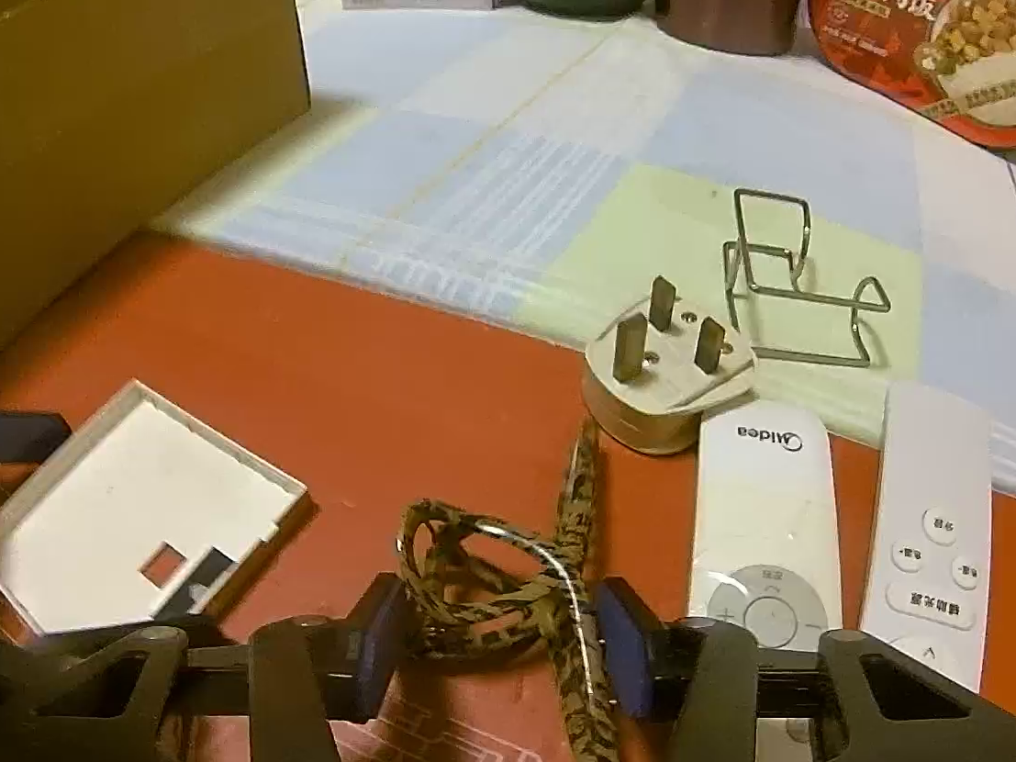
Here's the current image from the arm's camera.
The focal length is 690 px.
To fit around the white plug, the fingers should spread 47 mm.
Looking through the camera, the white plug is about 203 mm away.
